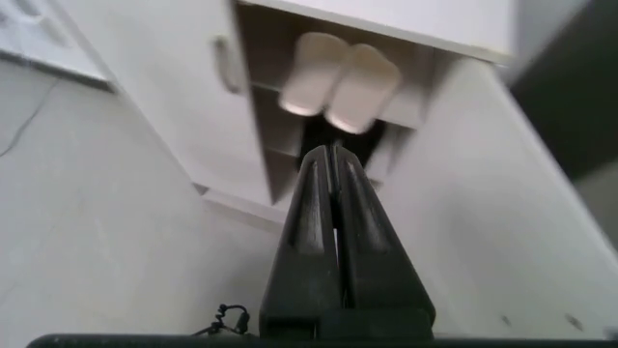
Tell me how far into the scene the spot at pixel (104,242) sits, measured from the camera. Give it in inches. I'd estimate 39.5 inches.
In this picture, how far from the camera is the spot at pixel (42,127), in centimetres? The spot at pixel (42,127) sits about 118.3 centimetres away.
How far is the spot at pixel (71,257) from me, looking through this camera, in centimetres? Approximately 100.1 centimetres.
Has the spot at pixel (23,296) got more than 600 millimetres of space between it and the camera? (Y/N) Y
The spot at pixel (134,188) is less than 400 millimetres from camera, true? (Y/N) N
